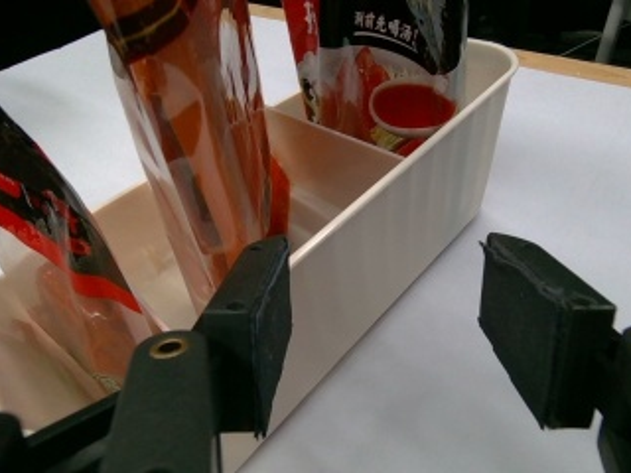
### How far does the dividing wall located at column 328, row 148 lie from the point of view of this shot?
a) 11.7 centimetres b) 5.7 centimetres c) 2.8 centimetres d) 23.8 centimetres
d

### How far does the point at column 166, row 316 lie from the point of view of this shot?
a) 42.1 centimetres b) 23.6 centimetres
b

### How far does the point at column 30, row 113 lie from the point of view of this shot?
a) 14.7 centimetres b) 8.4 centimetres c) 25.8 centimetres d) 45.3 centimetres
d

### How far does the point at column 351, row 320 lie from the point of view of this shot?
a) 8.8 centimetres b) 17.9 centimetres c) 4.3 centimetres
b

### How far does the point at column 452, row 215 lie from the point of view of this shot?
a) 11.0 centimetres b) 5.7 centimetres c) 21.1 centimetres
c

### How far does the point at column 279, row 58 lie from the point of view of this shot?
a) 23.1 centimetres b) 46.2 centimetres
b

